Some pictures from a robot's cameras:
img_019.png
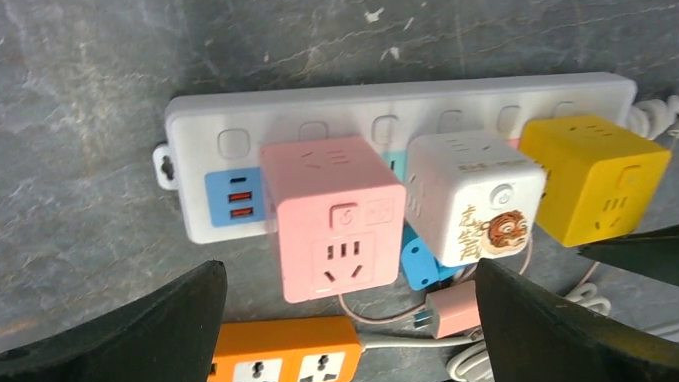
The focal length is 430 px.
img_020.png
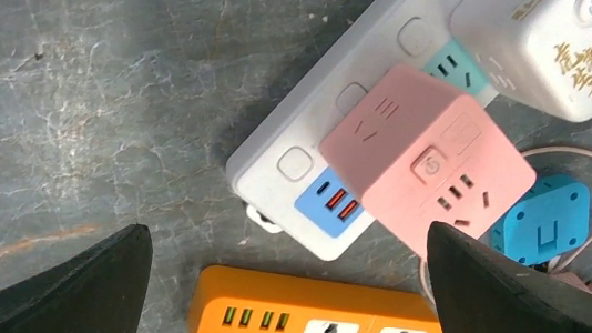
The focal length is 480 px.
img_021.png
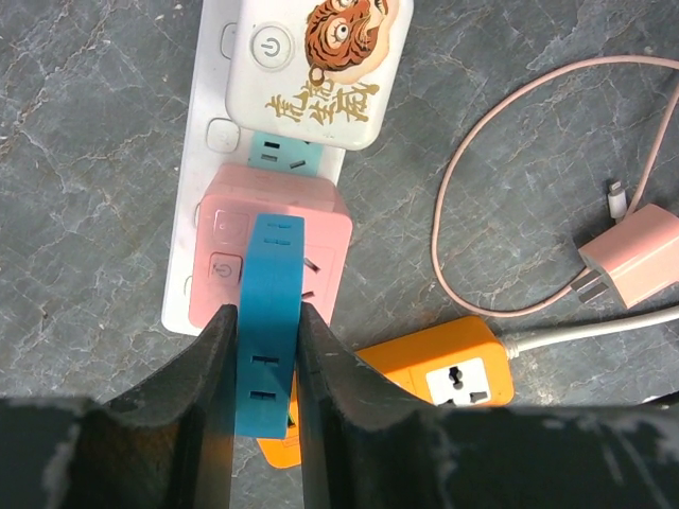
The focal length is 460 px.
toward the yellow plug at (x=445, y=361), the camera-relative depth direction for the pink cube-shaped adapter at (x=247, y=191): farther
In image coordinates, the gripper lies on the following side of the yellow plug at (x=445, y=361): left.
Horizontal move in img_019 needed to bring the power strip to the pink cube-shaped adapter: right.
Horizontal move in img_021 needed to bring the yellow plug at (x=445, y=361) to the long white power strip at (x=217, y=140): left.
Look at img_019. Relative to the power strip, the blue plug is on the right in the image.
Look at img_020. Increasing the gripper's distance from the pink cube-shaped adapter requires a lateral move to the left.
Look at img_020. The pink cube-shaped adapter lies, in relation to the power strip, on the right side of it in the image.
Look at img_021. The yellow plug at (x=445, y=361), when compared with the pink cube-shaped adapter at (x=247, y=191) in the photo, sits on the right.
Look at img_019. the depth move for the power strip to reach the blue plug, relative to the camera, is farther
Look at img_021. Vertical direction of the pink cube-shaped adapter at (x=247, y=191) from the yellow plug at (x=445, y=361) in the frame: up
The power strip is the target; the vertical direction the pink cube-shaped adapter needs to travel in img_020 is down.
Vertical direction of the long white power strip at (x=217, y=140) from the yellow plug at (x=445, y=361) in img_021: up
